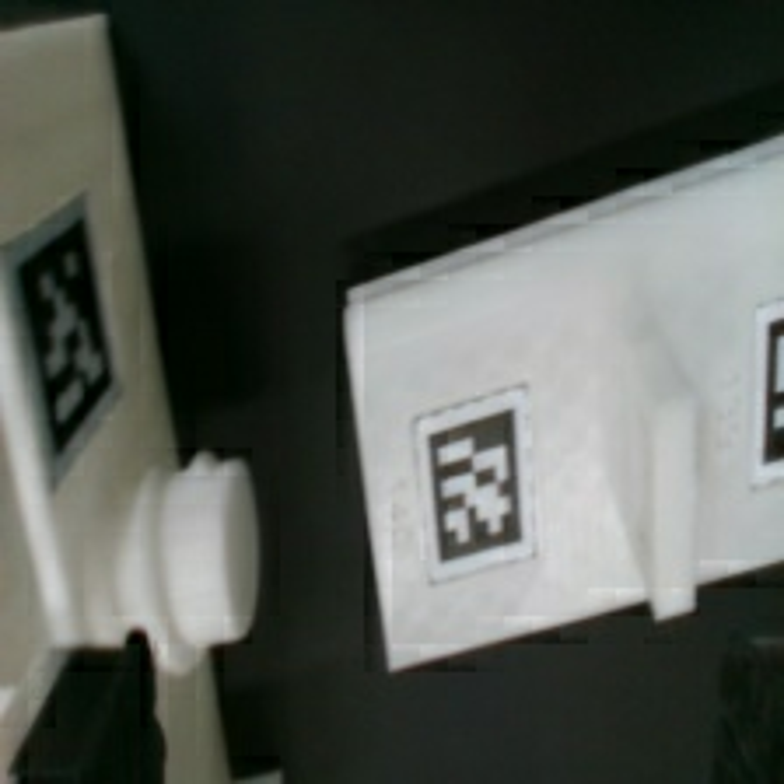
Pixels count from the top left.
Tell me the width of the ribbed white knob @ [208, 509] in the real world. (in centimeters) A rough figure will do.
2 centimeters
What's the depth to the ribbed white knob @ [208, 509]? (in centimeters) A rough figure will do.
11 centimeters
